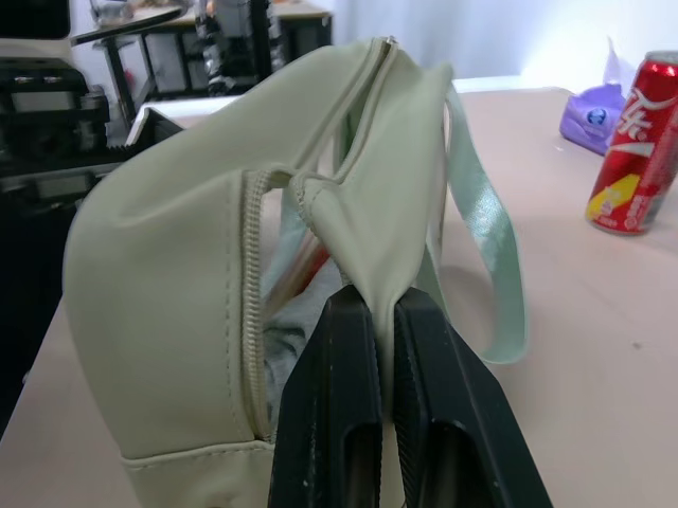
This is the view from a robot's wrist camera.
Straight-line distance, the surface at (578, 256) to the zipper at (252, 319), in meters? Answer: Roughly 0.341 meters in a straight line.
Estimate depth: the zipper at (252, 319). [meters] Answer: Depth: 0.082 meters.
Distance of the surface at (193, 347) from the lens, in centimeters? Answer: 8.3 centimeters from the camera.
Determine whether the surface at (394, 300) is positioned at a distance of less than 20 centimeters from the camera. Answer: Yes
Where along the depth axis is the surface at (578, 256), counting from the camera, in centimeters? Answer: Somewhere near 34.5 centimeters.
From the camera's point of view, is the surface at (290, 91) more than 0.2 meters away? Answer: No
